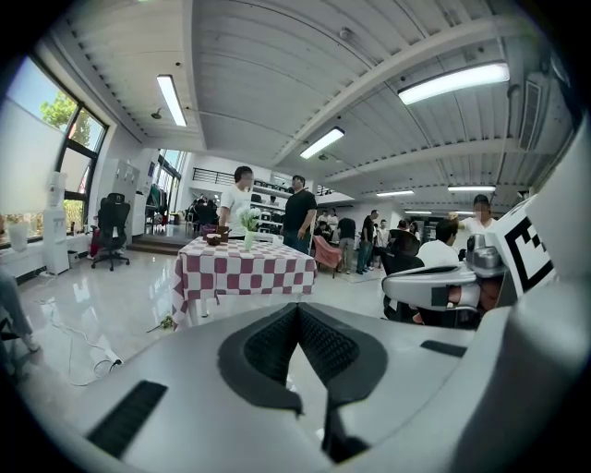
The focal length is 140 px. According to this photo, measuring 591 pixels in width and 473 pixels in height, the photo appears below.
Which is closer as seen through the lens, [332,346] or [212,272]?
[332,346]

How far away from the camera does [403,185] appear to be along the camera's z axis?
372.0 centimetres

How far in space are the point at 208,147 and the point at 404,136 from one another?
4.36 metres

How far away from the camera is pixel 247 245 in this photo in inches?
33.40

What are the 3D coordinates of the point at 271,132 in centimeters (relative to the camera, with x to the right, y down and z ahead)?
(-48.3, -215.7, 249.2)

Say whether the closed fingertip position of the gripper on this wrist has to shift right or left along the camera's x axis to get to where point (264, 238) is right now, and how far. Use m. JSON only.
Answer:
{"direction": "left", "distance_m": 0.509}

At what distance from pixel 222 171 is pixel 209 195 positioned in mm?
1131

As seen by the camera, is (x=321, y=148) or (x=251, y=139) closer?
(x=321, y=148)

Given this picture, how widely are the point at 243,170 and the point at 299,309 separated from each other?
72.59 inches

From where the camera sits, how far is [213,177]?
482.7 centimetres

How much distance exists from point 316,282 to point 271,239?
1153 millimetres

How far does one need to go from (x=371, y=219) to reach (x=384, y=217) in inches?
91.16

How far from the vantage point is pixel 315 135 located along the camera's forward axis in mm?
2426

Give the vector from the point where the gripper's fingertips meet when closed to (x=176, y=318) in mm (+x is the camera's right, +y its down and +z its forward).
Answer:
(-611, 367, 411)

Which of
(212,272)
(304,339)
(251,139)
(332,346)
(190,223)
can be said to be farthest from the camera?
(190,223)

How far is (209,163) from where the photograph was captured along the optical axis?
4670 millimetres

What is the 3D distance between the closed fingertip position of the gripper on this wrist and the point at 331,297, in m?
2.12

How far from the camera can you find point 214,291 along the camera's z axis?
64.9cm

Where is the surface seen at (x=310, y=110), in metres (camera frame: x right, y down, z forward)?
(0.250, -2.022, 1.783)

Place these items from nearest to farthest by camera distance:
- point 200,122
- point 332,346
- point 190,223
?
point 332,346
point 200,122
point 190,223

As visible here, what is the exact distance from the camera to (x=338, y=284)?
2551 mm

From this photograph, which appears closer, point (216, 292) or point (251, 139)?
point (216, 292)

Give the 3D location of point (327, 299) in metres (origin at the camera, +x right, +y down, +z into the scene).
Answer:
(0.459, 0.913, 1.863)

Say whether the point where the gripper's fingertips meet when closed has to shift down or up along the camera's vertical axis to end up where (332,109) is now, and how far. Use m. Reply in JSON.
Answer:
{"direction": "up", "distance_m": 1.861}

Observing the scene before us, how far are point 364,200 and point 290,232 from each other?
470.2cm

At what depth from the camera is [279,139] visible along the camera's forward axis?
8.901 feet

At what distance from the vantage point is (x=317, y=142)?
213.1 centimetres
